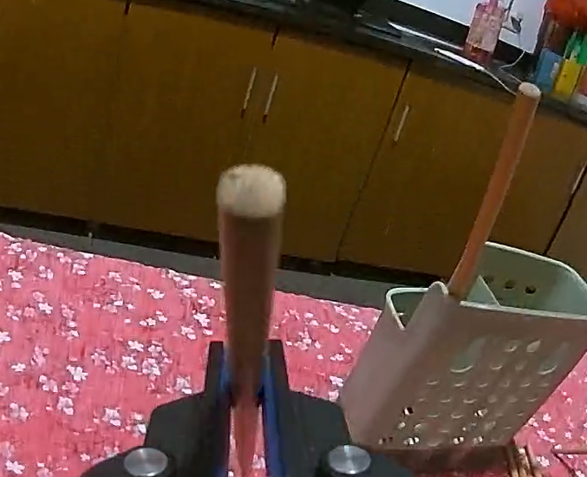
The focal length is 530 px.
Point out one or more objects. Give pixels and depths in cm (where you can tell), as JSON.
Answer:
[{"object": "beige perforated utensil holder", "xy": [473, 365], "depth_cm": 27.0}, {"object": "wooden chopstick", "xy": [250, 261]}]

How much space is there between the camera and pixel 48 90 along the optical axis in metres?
1.23

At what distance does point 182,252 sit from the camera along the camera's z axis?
1584mm

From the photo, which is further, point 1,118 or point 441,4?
point 441,4

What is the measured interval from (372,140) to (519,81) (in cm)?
58.3

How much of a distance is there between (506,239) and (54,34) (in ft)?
5.09

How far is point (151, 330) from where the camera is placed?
360 millimetres

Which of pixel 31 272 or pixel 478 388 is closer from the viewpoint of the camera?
pixel 478 388

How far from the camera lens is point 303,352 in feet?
1.29

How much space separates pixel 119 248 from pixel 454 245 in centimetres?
108.2

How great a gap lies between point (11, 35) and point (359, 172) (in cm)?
102.5

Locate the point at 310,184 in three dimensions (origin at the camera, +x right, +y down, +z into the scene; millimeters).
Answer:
(50, -155, 1522)

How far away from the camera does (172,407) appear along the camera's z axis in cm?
9.3

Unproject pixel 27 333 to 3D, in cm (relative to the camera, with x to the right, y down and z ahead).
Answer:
(-17.4, 6.4, 31.6)

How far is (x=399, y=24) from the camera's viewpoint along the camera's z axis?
1.85 m

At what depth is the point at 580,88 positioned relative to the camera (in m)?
1.79

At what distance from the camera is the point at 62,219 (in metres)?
1.46

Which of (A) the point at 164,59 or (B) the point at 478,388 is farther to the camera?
(A) the point at 164,59
